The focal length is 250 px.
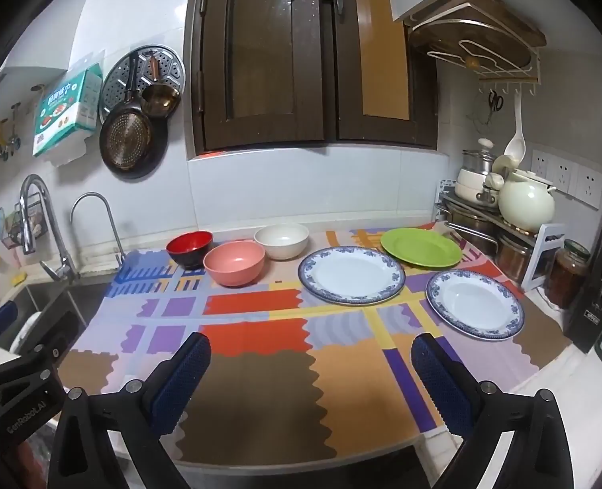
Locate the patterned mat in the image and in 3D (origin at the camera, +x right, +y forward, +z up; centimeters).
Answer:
(267, 385), at (-4.2, 26.0, -17.0)

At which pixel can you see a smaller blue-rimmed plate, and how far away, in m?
(475,304), 0.359 m

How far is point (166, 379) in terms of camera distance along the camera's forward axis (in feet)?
0.22

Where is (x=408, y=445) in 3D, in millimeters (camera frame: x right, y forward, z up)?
(113, 175, -210)

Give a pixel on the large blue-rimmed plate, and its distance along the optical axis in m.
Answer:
(352, 275), 0.473 m

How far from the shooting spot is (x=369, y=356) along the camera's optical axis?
292 mm

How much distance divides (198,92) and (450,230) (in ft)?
2.54

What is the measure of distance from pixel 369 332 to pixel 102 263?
2.529ft

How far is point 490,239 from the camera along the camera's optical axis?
468mm

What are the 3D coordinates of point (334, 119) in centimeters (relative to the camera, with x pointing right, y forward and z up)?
(8.8, 60.6, 34.3)

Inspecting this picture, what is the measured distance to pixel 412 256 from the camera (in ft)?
1.73

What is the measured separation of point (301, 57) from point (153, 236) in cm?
60.1

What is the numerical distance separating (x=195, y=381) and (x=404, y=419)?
23.6cm

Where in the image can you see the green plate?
[421, 247]

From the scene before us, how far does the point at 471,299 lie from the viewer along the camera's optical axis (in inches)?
14.65

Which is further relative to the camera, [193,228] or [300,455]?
[193,228]

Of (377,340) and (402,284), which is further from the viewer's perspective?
(402,284)

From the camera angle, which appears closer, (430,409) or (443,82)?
(430,409)

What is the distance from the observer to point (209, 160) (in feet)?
1.82

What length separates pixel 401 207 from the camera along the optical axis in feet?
2.21

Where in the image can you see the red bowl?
[190,248]

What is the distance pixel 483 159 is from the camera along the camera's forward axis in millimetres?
480
